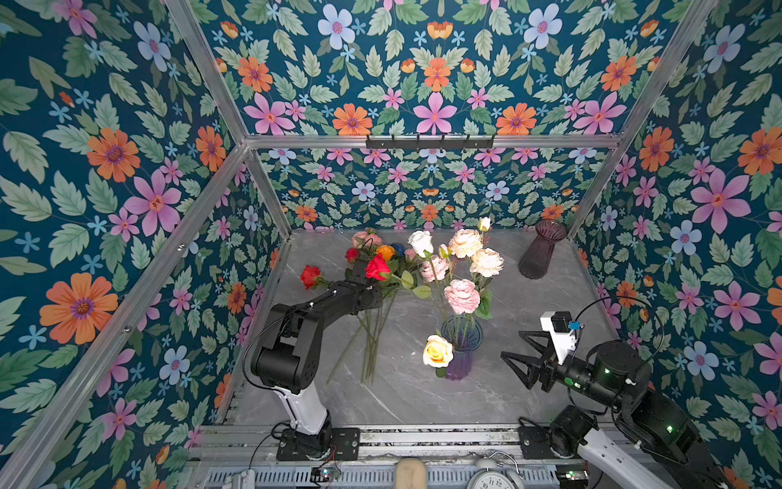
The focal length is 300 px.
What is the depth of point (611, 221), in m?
1.02
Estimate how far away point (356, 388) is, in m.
0.84
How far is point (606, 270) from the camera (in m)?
1.06
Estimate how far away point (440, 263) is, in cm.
67.5
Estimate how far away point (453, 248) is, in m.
0.67
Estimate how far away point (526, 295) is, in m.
1.04
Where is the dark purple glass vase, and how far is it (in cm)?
(534, 263), 109.2 cm
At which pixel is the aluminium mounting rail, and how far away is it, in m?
(482, 442), 0.765 m
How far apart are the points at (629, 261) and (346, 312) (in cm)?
88.8
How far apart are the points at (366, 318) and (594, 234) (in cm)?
88.6
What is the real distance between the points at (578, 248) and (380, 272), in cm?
94.8
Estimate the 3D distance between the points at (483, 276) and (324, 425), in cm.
47.8
